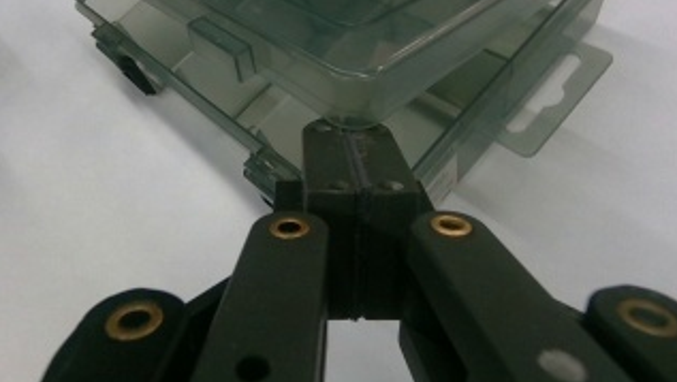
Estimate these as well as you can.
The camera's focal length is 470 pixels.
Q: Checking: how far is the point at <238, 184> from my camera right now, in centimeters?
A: ~18.7 cm
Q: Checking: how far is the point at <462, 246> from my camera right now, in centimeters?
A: ~7.2 cm
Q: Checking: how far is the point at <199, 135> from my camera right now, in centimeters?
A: ~20.3 cm
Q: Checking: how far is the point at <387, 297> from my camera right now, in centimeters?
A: ~8.6 cm
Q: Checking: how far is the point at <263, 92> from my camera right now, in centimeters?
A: ~20.1 cm
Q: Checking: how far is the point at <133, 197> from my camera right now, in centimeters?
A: ~19.7 cm
